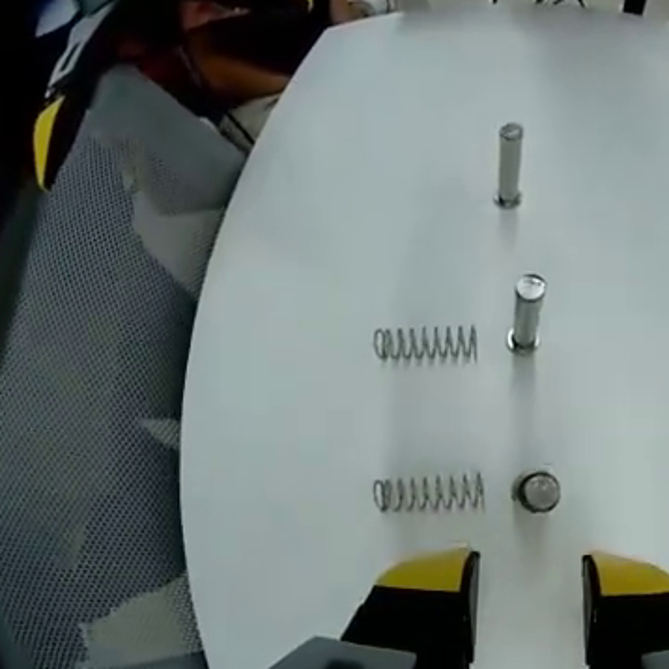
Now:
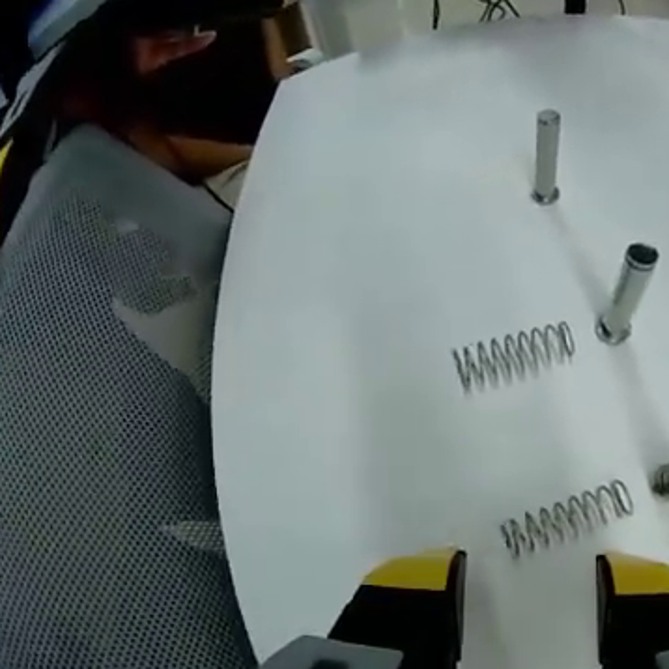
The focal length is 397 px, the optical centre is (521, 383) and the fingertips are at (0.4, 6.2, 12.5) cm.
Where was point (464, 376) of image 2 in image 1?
[381, 355]
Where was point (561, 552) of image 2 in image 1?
[421, 519]
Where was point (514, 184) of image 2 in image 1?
[485, 181]
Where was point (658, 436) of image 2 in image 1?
[536, 447]
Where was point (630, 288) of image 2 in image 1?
[524, 316]
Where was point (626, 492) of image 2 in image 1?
[481, 486]
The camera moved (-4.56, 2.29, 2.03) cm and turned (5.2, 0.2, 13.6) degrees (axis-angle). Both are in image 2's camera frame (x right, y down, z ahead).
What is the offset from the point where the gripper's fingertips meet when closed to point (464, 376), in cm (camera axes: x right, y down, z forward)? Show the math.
Same point in image 1: (381, 355)
Lens distortion: small
Without the rotation = (381, 355) rotated by (-5.2, -0.2, -13.6) degrees = (381, 425)
Shift in x = 381 - 464 = -83 px
Pixels from centre = 381 - 521 = -140 px
Depth = (focal length * move right - pixels from centre * move ahead) / shift = (397 * (-4.56) - (-140) * 2.03) / (-83) = (-1810.32 - (-284.2)) / (-83) = -1526.12 / (-83) = 18.4 cm
Right of the camera = (x - centre x) * depth / focal length = (464 - 521) * 18.4 / 397 = -2.6 cm
Down from the camera = (y - centre y) * depth / focal length = (376 - 383) * 18.4 / 397 = -0.3 cm
From the fingertips = (right, down, depth) - fingertips = (-2.6, -0.3, 18.4) - (0.4, 6.2, 12.5) = (-3.0, -6.5, 5.9) cm
Would the fingertips close on that exact spot? no
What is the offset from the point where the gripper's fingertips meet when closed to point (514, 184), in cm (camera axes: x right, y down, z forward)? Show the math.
Same point in image 1: (485, 181)
Lens distortion: too large to triangulate
Depth ≈ 22.0 cm
Right of the camera ≈ -0.4 cm
Down from the camera ≈ -12.1 cm
From the fingertips = (right, down, depth) - fingertips = (-0.4, -12.1, 22.0) - (0.4, 6.2, 12.5) = (-0.8, -18.3, 9.5) cm
Would the fingertips close on that exact spot? no
